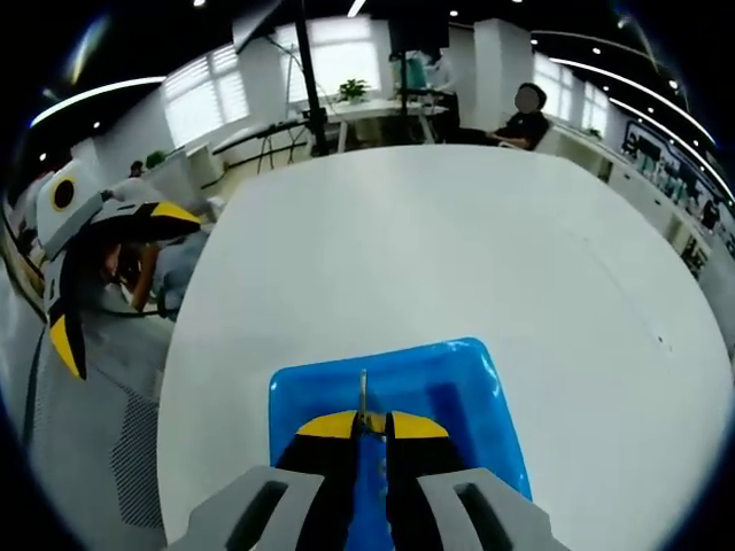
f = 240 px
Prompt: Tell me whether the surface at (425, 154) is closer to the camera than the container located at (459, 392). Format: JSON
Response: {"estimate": false}

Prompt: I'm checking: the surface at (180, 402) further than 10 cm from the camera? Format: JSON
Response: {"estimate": true}

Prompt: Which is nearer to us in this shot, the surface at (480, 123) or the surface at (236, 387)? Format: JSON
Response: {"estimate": "surface at (236, 387)"}

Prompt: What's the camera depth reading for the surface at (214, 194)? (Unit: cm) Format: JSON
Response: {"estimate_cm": 243.6}

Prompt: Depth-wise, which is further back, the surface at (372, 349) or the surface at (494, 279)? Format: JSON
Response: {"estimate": "surface at (494, 279)"}

